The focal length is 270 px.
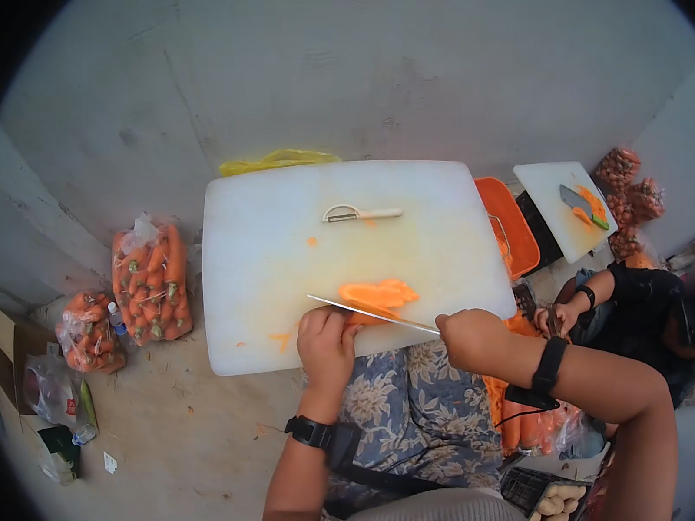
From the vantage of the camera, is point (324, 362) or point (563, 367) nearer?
point (563, 367)

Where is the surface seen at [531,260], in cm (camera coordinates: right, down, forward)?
(52.3, -0.7, 63.3)

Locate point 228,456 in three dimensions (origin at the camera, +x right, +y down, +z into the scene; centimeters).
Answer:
(-39.5, 60.6, 61.4)

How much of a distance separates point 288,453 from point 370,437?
13.5 cm

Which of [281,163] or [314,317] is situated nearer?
[314,317]

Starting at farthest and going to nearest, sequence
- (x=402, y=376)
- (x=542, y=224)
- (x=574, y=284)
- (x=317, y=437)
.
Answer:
(x=542, y=224) > (x=574, y=284) > (x=402, y=376) > (x=317, y=437)

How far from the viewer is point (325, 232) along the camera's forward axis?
446 mm

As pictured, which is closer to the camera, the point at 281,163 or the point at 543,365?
the point at 543,365

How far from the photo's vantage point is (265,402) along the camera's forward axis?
2.348 ft

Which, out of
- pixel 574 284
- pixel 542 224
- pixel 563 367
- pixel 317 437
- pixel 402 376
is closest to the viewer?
pixel 563 367

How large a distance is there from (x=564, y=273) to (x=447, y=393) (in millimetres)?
1111

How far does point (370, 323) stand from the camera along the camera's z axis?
0.385 m

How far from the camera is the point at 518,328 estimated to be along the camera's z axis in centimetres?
63.0

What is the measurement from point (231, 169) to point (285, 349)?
0.474m

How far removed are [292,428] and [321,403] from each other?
55mm

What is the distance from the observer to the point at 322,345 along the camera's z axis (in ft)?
1.045

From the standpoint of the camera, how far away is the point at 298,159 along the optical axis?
2.076ft

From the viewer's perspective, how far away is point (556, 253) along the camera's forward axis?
0.635 m

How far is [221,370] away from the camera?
1.150 feet

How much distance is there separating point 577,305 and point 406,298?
1.514 feet

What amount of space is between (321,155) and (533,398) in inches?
25.92

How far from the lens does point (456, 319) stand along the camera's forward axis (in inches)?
11.56

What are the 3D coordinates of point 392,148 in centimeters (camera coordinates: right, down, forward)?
(13.5, -35.0, 77.0)
